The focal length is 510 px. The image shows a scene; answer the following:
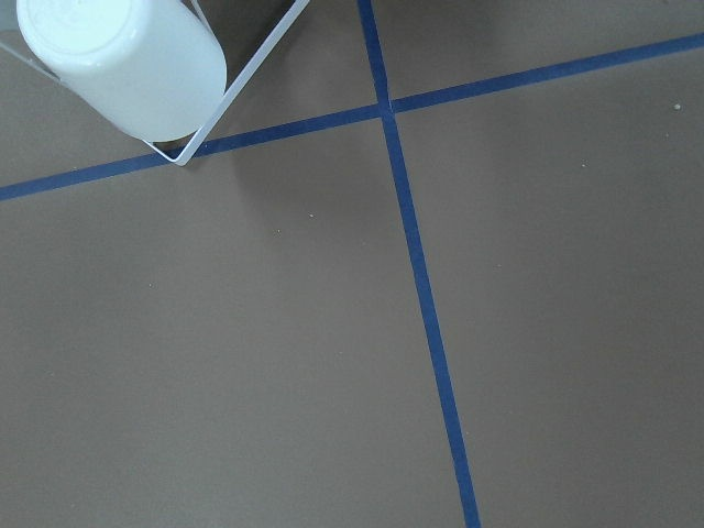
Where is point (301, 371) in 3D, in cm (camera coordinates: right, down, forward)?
(-3.6, 7.4, 36.5)

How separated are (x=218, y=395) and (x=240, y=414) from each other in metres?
0.02

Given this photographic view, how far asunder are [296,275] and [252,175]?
0.08m

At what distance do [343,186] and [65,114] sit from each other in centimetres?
21.2

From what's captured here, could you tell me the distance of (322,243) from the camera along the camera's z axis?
0.37m

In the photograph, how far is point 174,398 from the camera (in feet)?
1.21

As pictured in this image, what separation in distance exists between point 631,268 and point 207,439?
1.059 feet

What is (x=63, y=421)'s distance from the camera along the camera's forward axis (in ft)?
1.23

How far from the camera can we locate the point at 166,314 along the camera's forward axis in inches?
14.58

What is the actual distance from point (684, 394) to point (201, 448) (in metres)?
0.34

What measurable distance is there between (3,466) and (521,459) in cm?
37.6

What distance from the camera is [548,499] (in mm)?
356

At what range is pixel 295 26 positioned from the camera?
1.206 ft

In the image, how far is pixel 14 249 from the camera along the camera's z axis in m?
0.38

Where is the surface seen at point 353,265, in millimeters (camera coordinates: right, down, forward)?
(1, -1, 364)

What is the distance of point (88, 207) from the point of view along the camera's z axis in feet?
1.23

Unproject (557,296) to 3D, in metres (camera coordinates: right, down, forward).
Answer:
(0.143, 0.021, 0.357)

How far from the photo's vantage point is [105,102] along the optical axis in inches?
9.36
